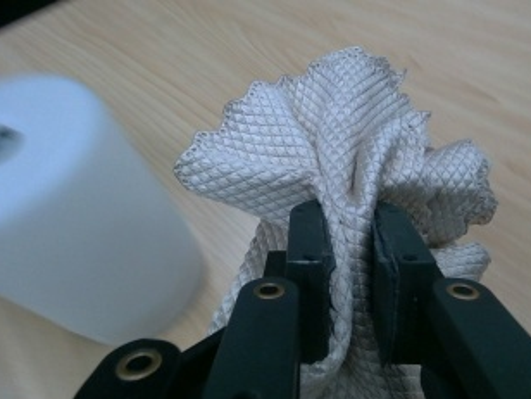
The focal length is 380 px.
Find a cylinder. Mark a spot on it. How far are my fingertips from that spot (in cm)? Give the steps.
Where the fingertips would meet: at (342, 235), depth ≈ 11.2 cm
Cylinder: at (52, 215), depth ≈ 13.0 cm
Ahead = object depth − fingertip depth = 13.0 − 11.2 = 1.8 cm
Right of the fingertips ≈ -10.0 cm
Down from the fingertips ≈ -0.6 cm
Straight-line distance = √(ahead² + right² + down²) = √(1.8² + (-10.0)² + (-0.6)²) = 10.2 cm
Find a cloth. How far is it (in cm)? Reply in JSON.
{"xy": [354, 163], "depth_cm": 10.3}
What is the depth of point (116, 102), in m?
0.336
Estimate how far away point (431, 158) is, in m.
0.118
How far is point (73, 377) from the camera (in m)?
0.204
